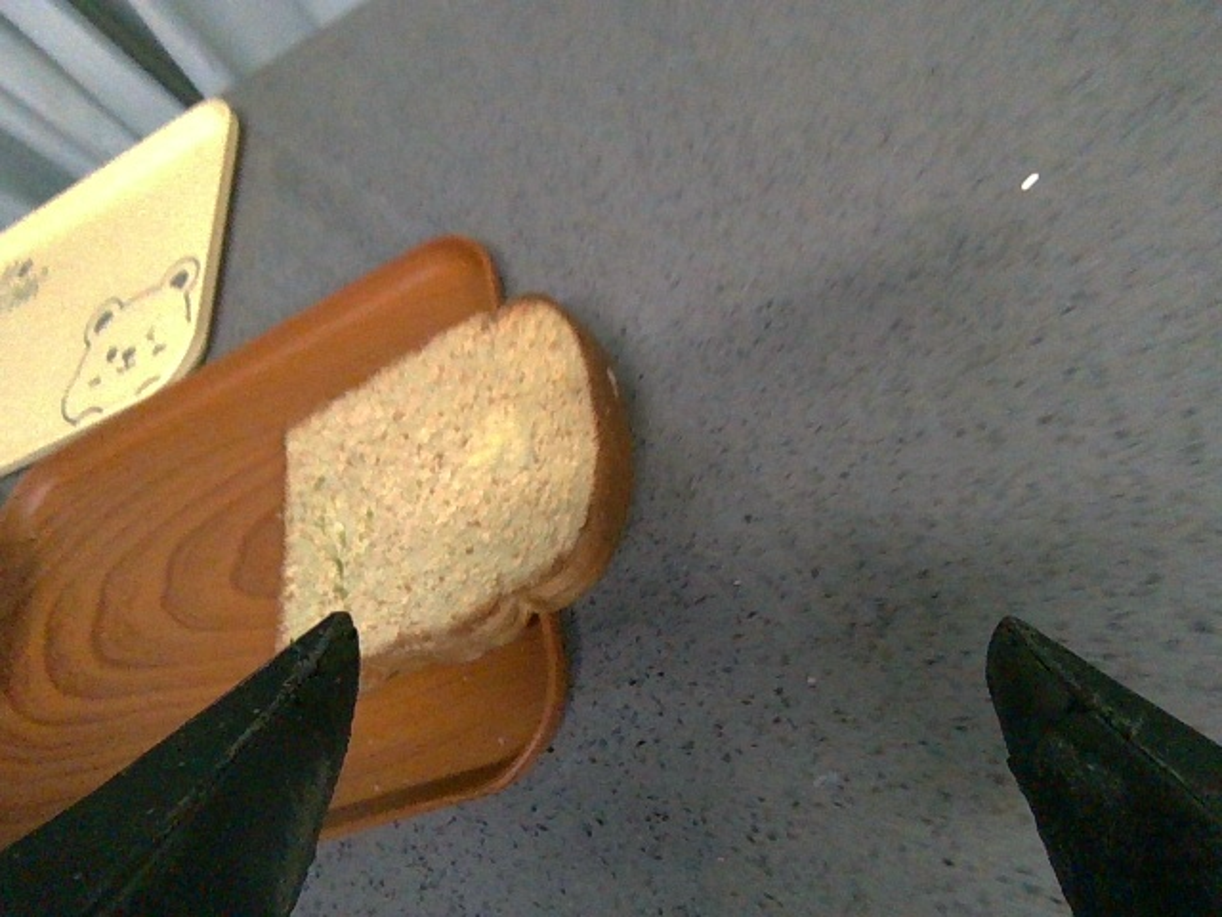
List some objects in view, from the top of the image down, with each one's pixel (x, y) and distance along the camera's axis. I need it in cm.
1. beige bear cutting board: [107, 289]; 46.6 cm
2. bread slice: [478, 484]; 23.4 cm
3. brown plastic tray: [140, 560]; 34.4 cm

